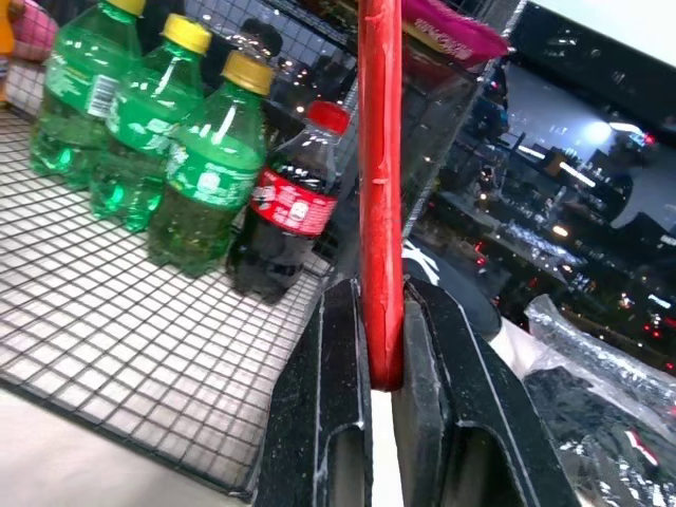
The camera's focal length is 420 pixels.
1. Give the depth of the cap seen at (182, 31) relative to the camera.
27.7 centimeters
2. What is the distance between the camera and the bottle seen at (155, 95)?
28.4 centimeters
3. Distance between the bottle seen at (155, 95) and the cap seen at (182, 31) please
4.7 centimeters
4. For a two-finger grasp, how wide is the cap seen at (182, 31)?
1.8 centimeters
